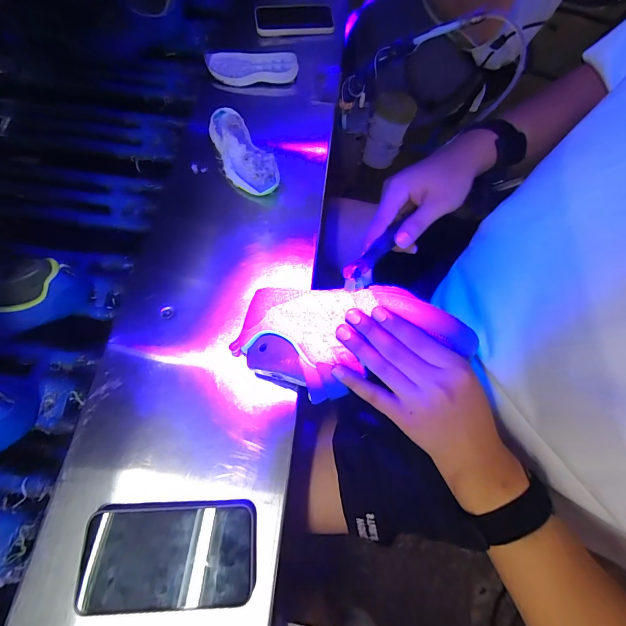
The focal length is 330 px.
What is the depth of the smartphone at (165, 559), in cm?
31.8
